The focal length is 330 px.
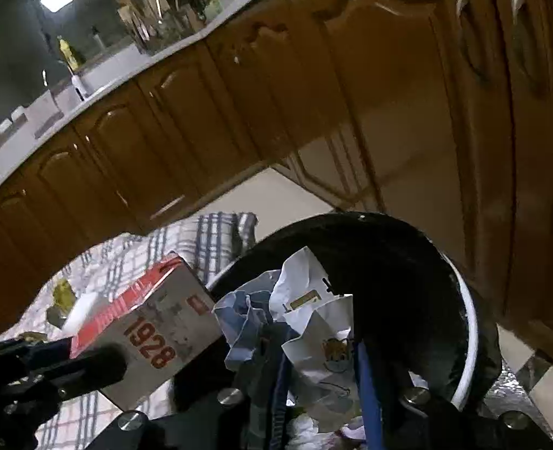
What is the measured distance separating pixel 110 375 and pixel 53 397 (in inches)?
1.33

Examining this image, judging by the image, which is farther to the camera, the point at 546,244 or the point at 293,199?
the point at 293,199

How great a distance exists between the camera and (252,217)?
0.481 m

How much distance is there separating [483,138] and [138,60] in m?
1.868

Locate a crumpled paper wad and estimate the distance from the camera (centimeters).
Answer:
(312, 336), 10.5 centimeters

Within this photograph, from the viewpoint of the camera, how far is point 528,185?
338 mm

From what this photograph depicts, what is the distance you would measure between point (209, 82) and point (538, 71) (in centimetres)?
141.0

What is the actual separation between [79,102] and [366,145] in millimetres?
1695

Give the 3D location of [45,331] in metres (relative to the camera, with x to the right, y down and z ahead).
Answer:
(-0.371, 0.155, 0.414)

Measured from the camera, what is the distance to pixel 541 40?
0.212 m

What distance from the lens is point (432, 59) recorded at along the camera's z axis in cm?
37.1

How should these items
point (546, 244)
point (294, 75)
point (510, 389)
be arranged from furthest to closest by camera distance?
point (294, 75)
point (546, 244)
point (510, 389)

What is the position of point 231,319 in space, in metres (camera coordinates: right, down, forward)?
(-0.018, 0.035, 0.123)

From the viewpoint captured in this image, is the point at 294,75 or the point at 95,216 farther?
the point at 95,216

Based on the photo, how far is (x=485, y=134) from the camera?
36.3 cm

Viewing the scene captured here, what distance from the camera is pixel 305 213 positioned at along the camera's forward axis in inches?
48.89

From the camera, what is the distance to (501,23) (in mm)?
244

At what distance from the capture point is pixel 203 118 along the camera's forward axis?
1485 millimetres
